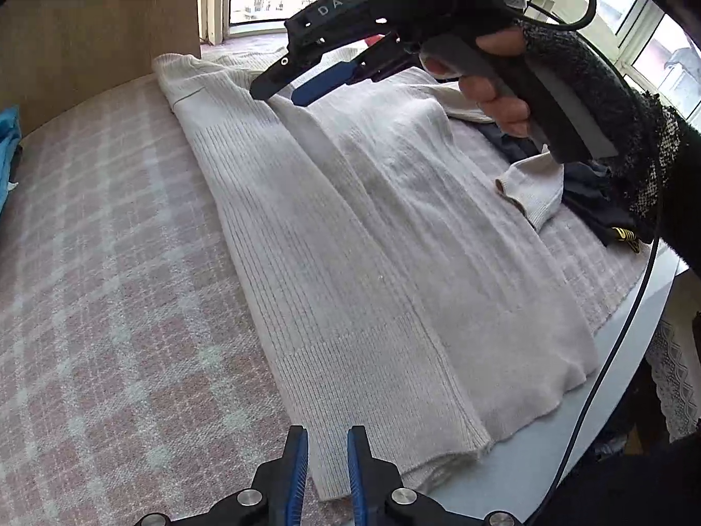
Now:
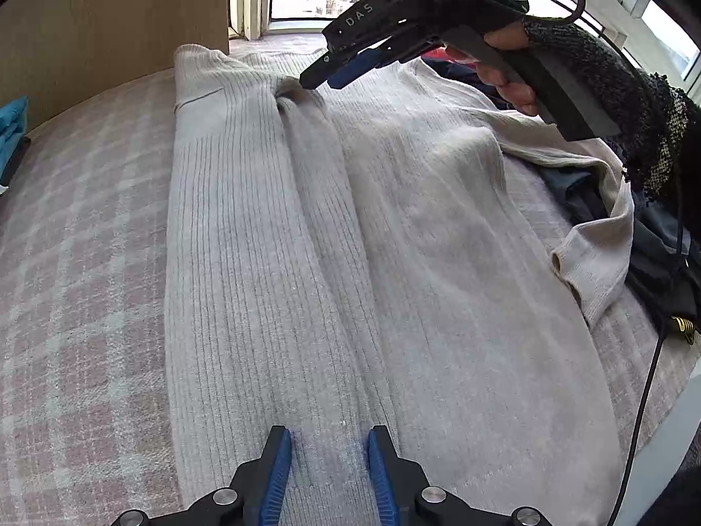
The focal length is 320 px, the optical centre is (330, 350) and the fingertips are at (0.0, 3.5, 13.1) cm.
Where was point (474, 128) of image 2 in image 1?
[422, 100]
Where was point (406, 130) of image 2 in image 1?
[370, 106]
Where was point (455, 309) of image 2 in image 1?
[431, 218]
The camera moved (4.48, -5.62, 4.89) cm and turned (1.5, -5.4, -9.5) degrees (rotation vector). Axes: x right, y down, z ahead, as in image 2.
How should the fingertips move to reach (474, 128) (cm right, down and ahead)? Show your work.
Match in image 1: (422, 100)
Lens distortion: too large to triangulate
Estimated depth: about 20.4 cm
Right of the camera: about 12.3 cm
Down from the camera: about -19.0 cm
Offset = (right, down, depth) - fingertips = (12.3, -19.0, 20.4) - (0.0, 3.5, 13.1) = (12.3, -22.5, 7.3) cm
Is that point where the fingertips would close? no
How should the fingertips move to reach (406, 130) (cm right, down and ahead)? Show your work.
Match in image 1: (370, 106)
Lens distortion: too large to triangulate
Estimated depth: about 20.9 cm
Right of the camera: about 6.1 cm
Down from the camera: about -17.8 cm
Offset = (right, down, depth) - fingertips = (6.1, -17.8, 20.9) - (0.0, 3.5, 13.1) = (6.1, -21.3, 7.8) cm
Is that point where the fingertips would close? no
